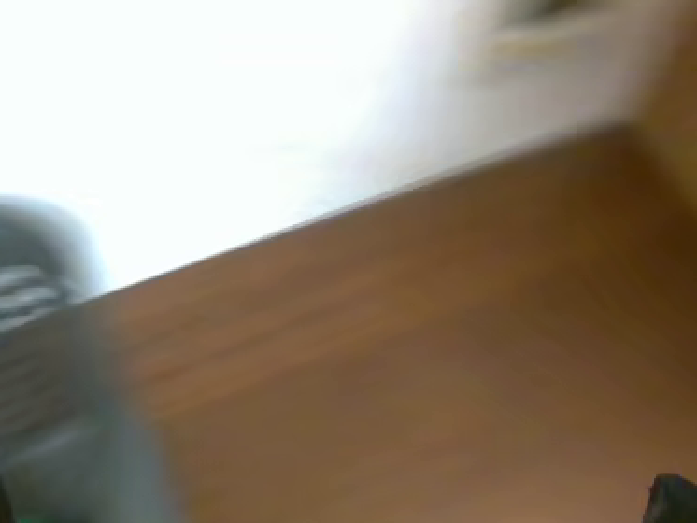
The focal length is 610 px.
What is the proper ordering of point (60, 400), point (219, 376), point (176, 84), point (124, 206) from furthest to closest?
1. point (219, 376)
2. point (124, 206)
3. point (60, 400)
4. point (176, 84)

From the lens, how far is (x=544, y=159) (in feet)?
2.28

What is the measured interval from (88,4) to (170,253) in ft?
0.91

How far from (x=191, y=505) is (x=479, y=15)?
0.48 m

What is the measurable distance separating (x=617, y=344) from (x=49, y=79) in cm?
52.7

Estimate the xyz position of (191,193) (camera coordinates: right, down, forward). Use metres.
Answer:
(-0.141, -0.061, 0.545)

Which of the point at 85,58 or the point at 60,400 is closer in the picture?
the point at 85,58

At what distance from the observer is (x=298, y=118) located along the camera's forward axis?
1.728 feet

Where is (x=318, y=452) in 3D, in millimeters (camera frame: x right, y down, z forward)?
(-27, 169, 528)

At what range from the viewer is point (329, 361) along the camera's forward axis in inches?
22.55

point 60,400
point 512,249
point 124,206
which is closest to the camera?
point 60,400

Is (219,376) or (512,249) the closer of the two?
(219,376)

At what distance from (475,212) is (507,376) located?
0.19 meters

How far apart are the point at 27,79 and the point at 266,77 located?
0.554ft

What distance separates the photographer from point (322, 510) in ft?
1.65

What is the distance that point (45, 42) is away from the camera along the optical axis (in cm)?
38.0

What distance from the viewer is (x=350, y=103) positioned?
0.54 metres

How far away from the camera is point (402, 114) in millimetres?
577

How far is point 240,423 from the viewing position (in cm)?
54.2

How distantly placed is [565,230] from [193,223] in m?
0.38

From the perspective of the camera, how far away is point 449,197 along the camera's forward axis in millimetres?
668

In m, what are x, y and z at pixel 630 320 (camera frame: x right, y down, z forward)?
(0.273, 0.057, 0.591)

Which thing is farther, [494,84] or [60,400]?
[494,84]
